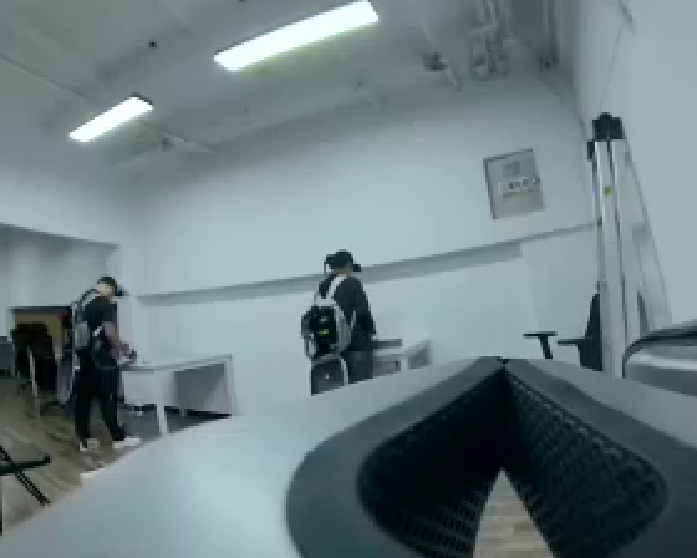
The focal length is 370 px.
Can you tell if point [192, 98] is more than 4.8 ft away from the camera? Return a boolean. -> True
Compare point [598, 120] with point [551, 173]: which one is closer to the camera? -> Point [598, 120].
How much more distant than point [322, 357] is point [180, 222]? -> 5.8 ft.
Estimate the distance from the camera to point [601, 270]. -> 5.9 ft.
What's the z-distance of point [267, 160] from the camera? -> 12.9 ft.
